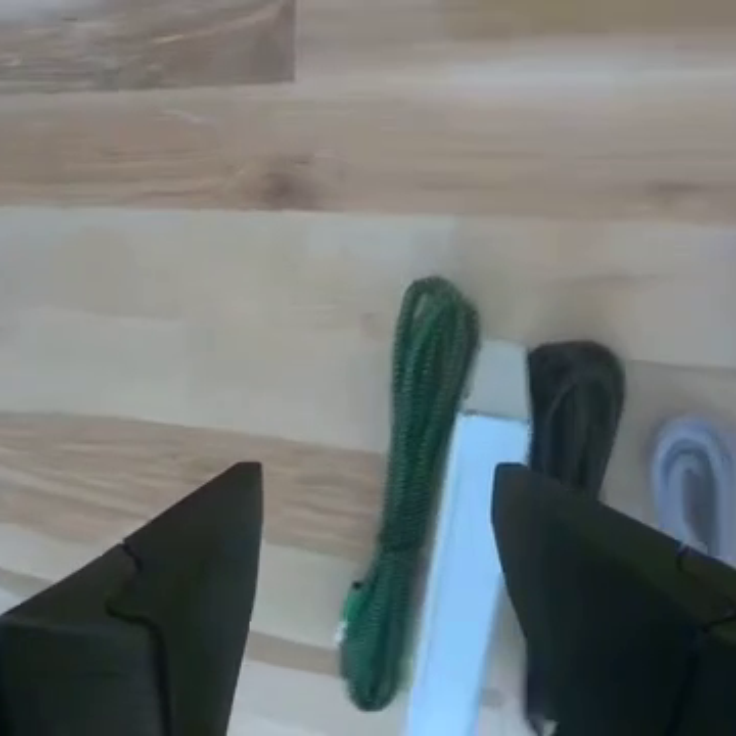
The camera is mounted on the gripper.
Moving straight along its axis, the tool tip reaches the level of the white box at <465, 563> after 3.7 cm.
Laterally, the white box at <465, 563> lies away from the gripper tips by 2.5 cm right.
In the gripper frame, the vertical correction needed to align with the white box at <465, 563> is 4.3 cm down.
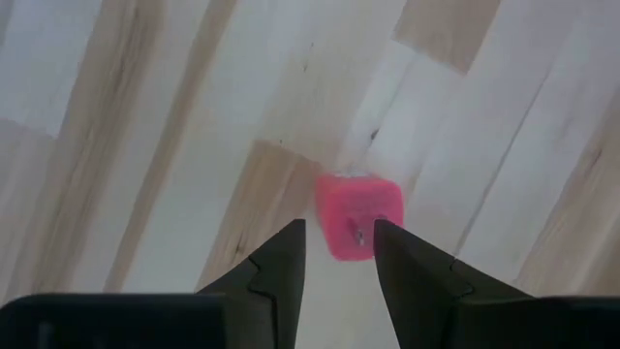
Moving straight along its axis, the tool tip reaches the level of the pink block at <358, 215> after 2.2 cm.
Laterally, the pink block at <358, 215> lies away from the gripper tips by 0.9 cm right.
